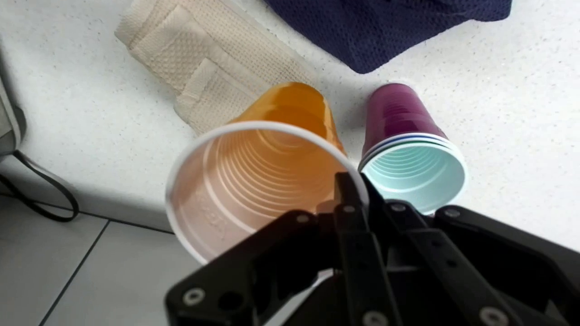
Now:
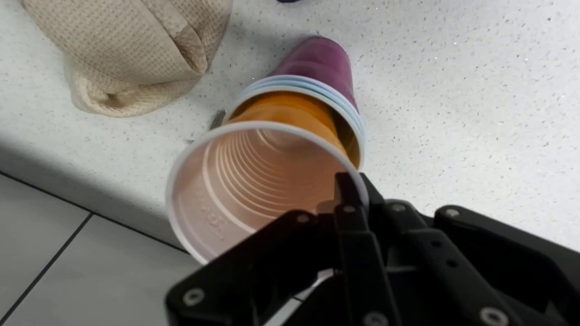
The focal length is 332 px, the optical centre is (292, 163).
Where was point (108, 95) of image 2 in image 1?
hidden
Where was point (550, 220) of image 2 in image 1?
out of view
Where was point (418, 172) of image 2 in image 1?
[489, 164]
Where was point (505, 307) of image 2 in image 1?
on the gripper
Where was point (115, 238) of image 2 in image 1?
hidden
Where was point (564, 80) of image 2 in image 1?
out of view
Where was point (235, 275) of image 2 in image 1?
on the gripper
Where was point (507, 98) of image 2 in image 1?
[557, 94]
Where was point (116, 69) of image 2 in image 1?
hidden
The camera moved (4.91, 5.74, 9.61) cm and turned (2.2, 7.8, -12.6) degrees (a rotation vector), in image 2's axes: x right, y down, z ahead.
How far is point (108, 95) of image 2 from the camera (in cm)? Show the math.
In image 1: hidden, so can't triangulate
Depth ≈ 32.2 cm
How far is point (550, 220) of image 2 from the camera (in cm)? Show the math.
In image 1: out of view, so can't triangulate
Depth ≈ 36.6 cm
